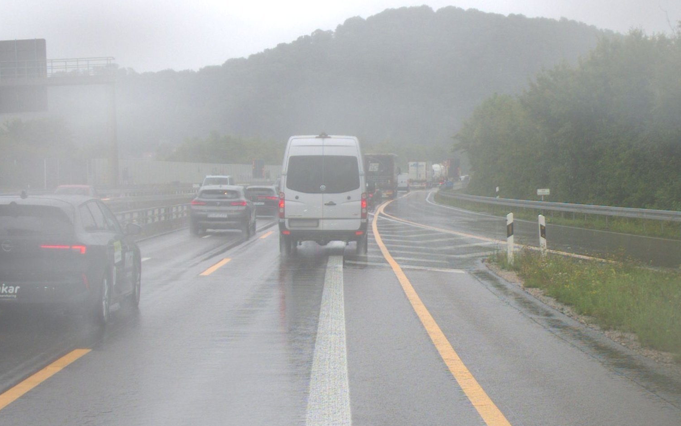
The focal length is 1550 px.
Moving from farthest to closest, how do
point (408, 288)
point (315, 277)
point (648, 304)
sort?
point (315, 277)
point (408, 288)
point (648, 304)

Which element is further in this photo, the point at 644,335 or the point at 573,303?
the point at 573,303

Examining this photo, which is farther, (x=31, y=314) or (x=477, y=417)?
(x=31, y=314)

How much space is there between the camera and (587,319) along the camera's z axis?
18.5 m

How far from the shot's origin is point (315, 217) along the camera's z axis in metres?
33.3

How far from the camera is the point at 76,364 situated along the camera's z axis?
15.4 m

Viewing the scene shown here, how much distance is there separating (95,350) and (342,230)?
18081 millimetres

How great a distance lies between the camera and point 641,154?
61.3 metres

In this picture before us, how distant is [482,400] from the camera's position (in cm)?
1117

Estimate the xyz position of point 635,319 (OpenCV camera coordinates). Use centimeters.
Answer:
(333, 119, 1746)

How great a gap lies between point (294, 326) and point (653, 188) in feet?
102

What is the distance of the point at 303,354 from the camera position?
109 ft

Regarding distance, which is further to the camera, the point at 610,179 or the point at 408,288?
the point at 610,179

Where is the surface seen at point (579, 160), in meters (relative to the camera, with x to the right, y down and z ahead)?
(12.03, -2.61, 77.98)

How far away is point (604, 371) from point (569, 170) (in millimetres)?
65989

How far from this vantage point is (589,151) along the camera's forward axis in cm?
7377

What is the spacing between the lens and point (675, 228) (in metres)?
48.9

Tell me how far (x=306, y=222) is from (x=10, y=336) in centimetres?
1803

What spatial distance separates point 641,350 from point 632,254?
1212cm

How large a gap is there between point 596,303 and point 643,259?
725cm

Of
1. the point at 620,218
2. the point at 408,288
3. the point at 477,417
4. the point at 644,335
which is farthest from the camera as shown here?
the point at 620,218

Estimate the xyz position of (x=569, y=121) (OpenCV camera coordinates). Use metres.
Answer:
(11.85, -4.69, 80.04)

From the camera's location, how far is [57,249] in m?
15.4
